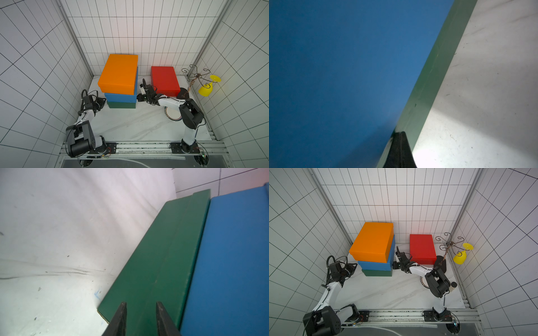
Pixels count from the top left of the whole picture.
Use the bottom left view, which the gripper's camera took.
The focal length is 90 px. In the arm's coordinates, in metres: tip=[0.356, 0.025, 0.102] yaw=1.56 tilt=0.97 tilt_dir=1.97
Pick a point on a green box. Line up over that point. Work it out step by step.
Green box: at (160, 255)
Where the gripper would land: (94, 283)
Error right in the picture ≈ 0.086 m
Error up in the picture ≈ 0.035 m
Picture right, in the arm's axes = (cos(yaw), sin(yaw)) = (cos(1.56), sin(1.56)) = (0.011, 1.000)
Picture up, in the arm's axes = (-sin(yaw), cos(yaw)) = (-1.000, 0.011)
Move = error right × picture right + error up × picture up = 0.086 × (0.011, 1.000) + 0.035 × (-1.000, 0.011) = (-0.034, 0.086) m
Goal = tip + move = (0.356, 0.025) + (-0.034, 0.086) = (0.322, 0.111) m
Length of the move = √((-0.034)² + 0.086²) = 0.092 m
Lined up to begin with (within 0.02 m)? 0.092 ≥ 0.02, so no
